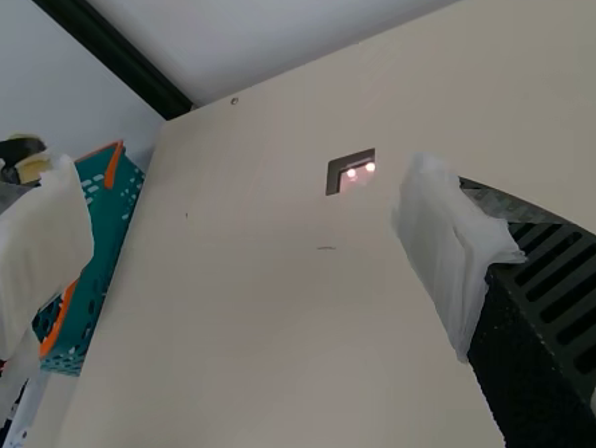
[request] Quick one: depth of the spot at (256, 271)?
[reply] The camera is 61.5 centimetres from the spot at (256, 271).
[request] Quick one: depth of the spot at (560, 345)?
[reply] The camera is 7.3 centimetres from the spot at (560, 345).
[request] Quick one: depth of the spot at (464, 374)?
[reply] The camera is 43.4 centimetres from the spot at (464, 374).
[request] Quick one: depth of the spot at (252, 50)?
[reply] The camera is 81.2 centimetres from the spot at (252, 50).
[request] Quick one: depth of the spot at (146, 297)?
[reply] The camera is 70.7 centimetres from the spot at (146, 297).
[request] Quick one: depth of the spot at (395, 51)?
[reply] The camera is 66.3 centimetres from the spot at (395, 51).
